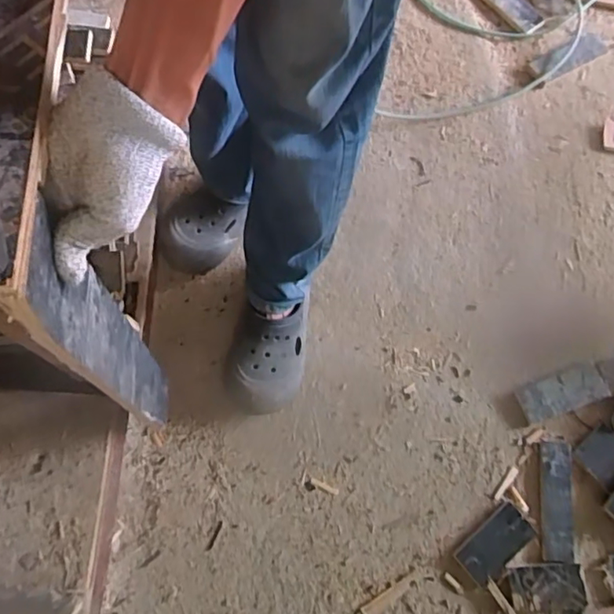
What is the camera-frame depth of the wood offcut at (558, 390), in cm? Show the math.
Edge pixels: (520, 406), (613, 371)
Physical span across the line of sight ≈ 16.8 cm
Apparent span = √((613 - 520)² + (406 - 371)²) = 99 px
Focal length ≈ 570 px
Depth = focal length · physical span / apparent span = 570 · 16.8 / 99 = 96.7 cm
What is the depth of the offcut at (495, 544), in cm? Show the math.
Edge pixels: (467, 572), (523, 516)
Physical span across the line of sight ≈ 12.1 cm
Apparent span = √((523 - 467)² + (572 - 516)²) = 79 px
Depth = focal length · physical span / apparent span = 570 · 12.1 / 79 = 87.3 cm
